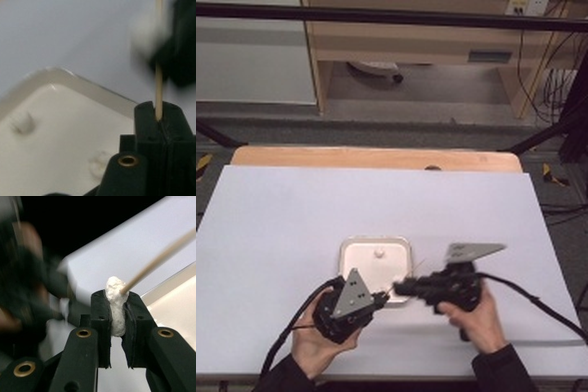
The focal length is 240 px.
Query: How far away does point <70, 49> sit from the point where this was shot? Give it in mm.
Result: 312
Query: How far away does point <102, 95> sit from the point where this was shot? Give it in mm.
Result: 235
Query: How far away does point <30, 34> sit from the point where this was shot? Give it in mm.
Result: 351
Query: How far away does point <165, 133> sit from the point where this was shot? Give it in mm.
Result: 81
Query: How far away does point <127, 55> sit from the point where this was shot? Give it in mm.
Result: 283
Query: How far away does point <84, 52> sit from the point where this was shot? Give it in mm.
Result: 303
Query: I'd like the distance from the camera to point <46, 143>. Give it in mm.
Result: 225
